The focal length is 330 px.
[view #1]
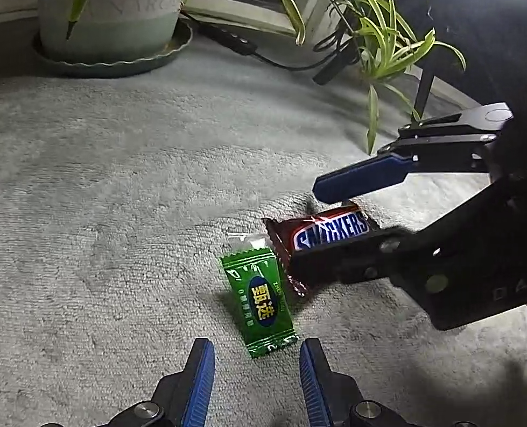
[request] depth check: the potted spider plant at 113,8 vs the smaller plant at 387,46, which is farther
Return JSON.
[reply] {"result": "smaller plant"}
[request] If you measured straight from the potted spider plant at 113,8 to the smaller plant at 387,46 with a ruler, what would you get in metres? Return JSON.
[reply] {"result_m": 0.211}
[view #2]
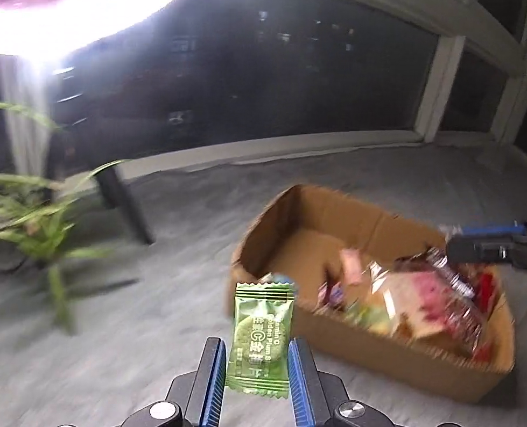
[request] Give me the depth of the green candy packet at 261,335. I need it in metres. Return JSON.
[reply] {"result_m": 0.122}
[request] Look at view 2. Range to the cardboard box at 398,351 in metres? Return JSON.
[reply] {"result_m": 0.217}
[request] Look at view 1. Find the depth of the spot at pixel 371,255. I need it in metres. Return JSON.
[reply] {"result_m": 0.119}
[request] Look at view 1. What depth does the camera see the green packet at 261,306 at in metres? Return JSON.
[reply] {"result_m": 0.141}
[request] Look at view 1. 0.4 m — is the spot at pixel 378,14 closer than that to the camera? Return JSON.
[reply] {"result": true}
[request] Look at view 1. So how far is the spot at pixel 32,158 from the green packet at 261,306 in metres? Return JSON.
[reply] {"result_m": 0.156}
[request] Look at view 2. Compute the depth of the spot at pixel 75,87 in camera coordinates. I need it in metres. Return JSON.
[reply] {"result_m": 0.239}
